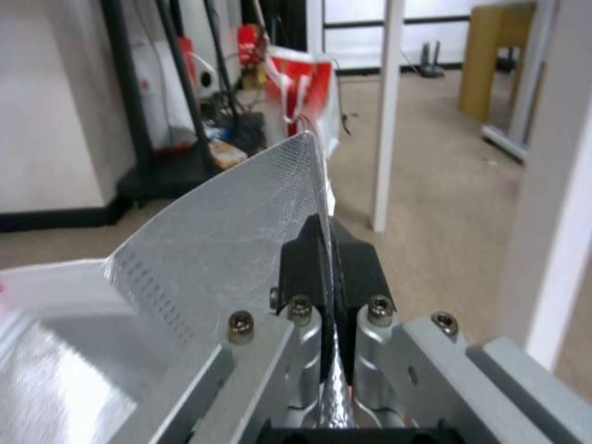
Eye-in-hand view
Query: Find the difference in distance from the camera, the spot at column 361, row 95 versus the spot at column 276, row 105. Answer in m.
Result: By about 0.92 m.
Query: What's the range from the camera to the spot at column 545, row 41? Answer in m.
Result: I'd say 1.05 m.
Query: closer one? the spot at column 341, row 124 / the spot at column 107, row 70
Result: The spot at column 107, row 70 is closer to the camera.
